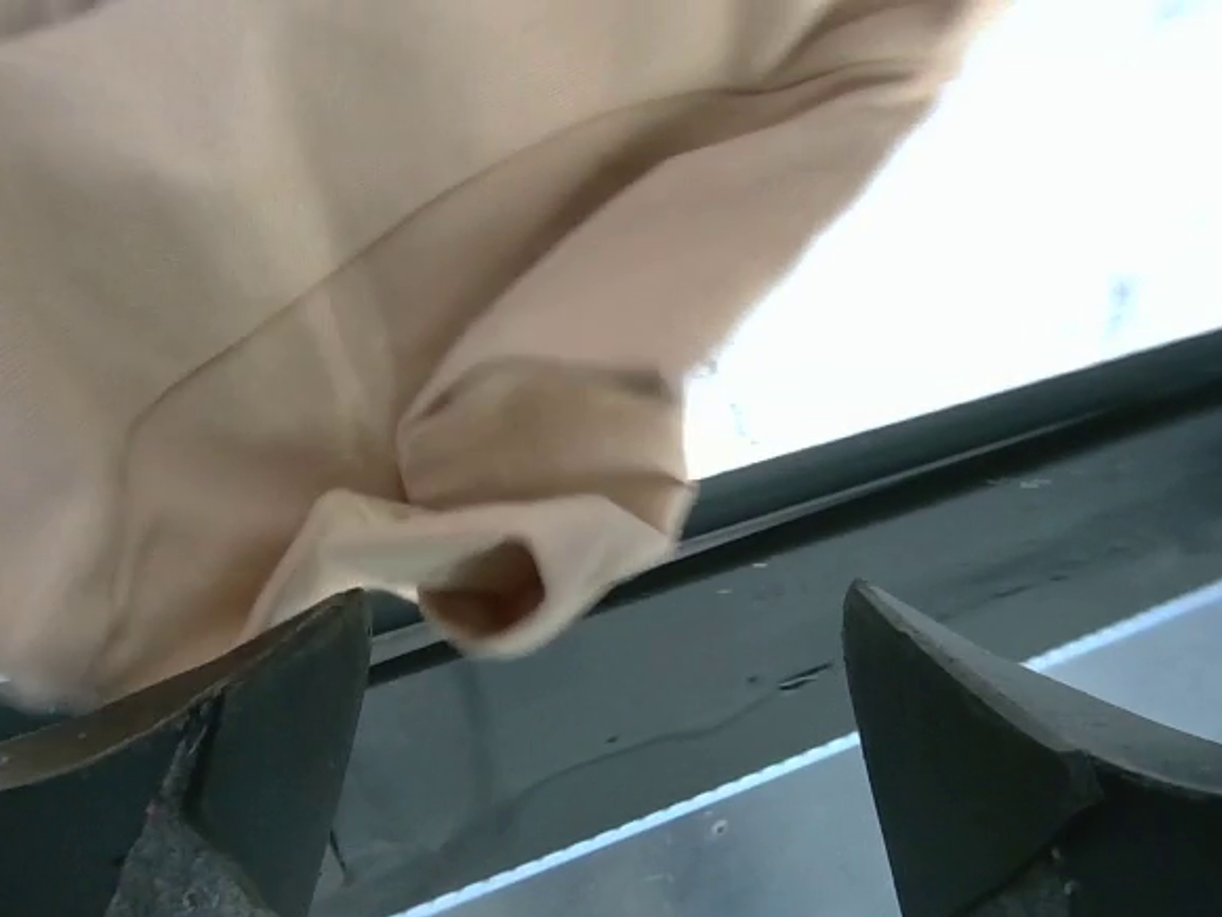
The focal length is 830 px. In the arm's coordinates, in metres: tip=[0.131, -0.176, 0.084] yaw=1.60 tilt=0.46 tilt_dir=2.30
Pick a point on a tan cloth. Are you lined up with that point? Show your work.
Tan cloth: at (327, 295)
Spot straight below the gripper: (522, 469)
Error right in the picture ≈ -0.035 m
Error up in the picture ≈ 0.037 m
Picture right, in the arm's axes = (cos(yaw), sin(yaw)) = (cos(1.60), sin(1.60)) = (-0.029, 1.000)
Picture up, in the arm's axes = (-sin(yaw), cos(yaw)) = (-1.000, -0.029)
Move = error right * picture right + error up * picture up = -0.035 * (-0.029, 1.000) + 0.037 * (-1.000, -0.029) = (-0.036, -0.036) m
Target = tip + move = (0.131, -0.176) + (-0.036, -0.036) = (0.095, -0.212) m
Length of the move = sqrt((-0.036)^2 + (-0.036)^2) = 0.051 m
Lined up (within 0.02 m)? 0.051 >= 0.02, so no
